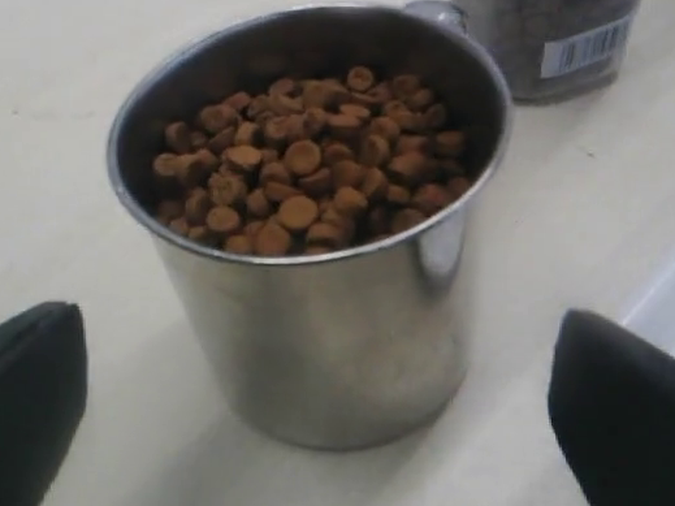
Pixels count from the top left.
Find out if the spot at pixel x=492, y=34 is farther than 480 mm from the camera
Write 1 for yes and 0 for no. 0
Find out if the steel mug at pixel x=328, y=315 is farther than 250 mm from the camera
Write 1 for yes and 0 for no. 0
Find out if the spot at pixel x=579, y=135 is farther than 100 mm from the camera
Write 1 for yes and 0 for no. 1
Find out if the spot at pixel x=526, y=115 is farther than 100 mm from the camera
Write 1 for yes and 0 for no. 1
